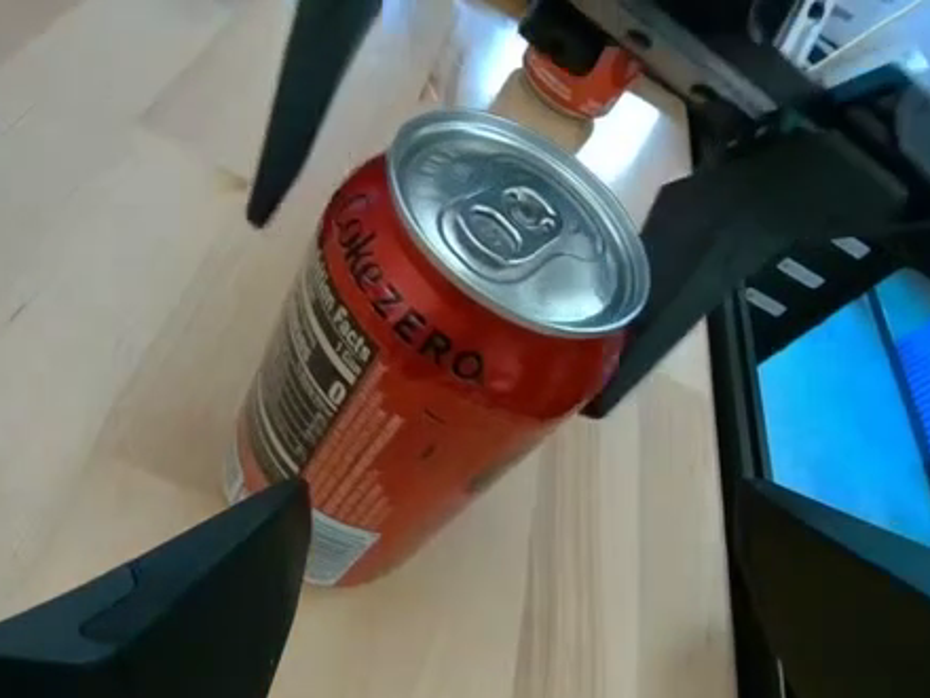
### If fog creeps into the image from the bottom edge, which of the orange can at (584, 96) or the red can at (466, 297) is swallowed first?
the red can

### If the camera faces along -z, as in OpenGL, which would have the larger z coordinate, the orange can at (584, 96) or the red can at (466, 297)?
the red can

